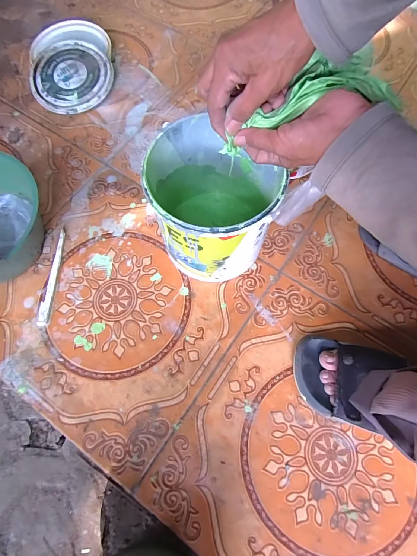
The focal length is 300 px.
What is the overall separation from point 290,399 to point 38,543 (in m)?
0.409

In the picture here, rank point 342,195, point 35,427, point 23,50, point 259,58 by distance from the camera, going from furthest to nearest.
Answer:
point 23,50 → point 35,427 → point 342,195 → point 259,58

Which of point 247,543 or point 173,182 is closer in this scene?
point 247,543

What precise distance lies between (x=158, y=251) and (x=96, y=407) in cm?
26.8

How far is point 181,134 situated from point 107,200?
0.231 metres

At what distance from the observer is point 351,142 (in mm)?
254

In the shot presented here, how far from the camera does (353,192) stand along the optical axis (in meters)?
0.277

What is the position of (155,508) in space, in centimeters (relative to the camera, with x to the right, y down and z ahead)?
(-7.2, 31.4, 40.6)

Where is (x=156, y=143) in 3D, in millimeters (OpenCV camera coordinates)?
(-67, -174, 383)

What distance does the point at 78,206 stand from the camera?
1.859 ft

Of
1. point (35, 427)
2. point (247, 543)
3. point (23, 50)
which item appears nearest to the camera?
point (247, 543)

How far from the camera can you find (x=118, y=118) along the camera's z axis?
0.642 meters

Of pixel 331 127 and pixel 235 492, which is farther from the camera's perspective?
pixel 235 492

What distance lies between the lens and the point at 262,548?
0.390m

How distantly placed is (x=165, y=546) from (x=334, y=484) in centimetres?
24.6

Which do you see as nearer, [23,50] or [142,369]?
[142,369]

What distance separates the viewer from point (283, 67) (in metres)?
0.261

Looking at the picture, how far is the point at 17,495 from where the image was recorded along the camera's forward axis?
436mm

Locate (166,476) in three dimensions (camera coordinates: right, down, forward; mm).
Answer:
(-58, 279, 418)

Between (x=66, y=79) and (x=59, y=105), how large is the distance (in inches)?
2.58

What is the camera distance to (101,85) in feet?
2.096

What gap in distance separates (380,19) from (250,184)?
26.4 centimetres

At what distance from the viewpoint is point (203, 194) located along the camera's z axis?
1.833 ft
